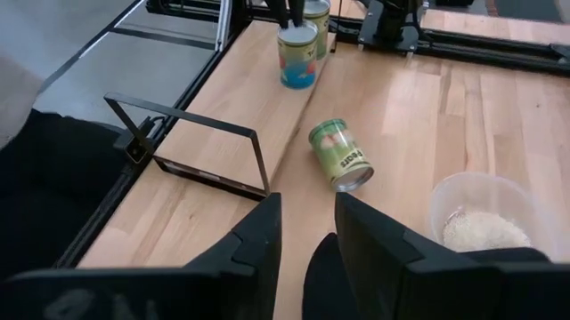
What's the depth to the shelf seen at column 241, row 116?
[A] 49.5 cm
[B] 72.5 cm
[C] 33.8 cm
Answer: A
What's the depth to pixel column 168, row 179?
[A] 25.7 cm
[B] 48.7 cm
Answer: B
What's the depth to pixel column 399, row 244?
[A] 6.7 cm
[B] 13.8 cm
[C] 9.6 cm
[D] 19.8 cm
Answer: A
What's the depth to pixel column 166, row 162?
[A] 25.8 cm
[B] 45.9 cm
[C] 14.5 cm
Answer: B
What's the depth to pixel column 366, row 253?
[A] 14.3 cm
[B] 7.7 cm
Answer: B
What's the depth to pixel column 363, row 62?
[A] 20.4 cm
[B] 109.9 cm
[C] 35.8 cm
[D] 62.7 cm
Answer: D
